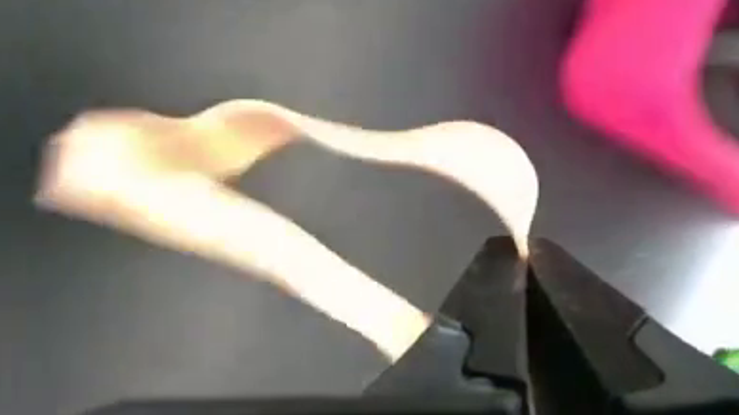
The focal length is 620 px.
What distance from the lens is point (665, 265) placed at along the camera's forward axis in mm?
283

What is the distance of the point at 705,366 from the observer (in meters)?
0.061

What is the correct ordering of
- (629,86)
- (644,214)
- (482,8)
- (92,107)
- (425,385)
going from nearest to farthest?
(425,385) < (92,107) < (629,86) < (482,8) < (644,214)

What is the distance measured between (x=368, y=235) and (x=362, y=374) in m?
0.049

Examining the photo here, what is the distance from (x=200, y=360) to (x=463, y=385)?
0.153 meters

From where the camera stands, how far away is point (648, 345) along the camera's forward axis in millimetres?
65

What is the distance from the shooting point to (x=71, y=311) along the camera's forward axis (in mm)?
182

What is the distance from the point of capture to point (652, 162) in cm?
26.4

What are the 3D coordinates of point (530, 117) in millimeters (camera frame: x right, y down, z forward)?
(63, -35, 236)

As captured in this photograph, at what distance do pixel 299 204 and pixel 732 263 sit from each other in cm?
23.6

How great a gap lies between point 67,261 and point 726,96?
24.1cm

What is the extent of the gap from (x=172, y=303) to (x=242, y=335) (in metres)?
0.024

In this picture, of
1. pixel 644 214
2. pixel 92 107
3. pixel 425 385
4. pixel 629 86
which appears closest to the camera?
pixel 425 385

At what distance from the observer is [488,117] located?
0.748ft

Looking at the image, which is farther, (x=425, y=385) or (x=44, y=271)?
(x=44, y=271)

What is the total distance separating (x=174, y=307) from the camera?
0.633 ft

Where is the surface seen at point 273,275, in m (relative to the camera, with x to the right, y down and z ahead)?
(-0.030, 0.021, 0.204)

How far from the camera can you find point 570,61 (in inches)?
9.16

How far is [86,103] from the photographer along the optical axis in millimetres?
175

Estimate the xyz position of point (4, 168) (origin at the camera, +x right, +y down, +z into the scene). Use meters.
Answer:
(-0.092, -0.010, 0.170)

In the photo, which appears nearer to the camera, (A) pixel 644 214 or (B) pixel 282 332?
(B) pixel 282 332

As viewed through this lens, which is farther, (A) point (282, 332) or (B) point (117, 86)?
(A) point (282, 332)

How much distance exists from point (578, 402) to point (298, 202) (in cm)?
14.4
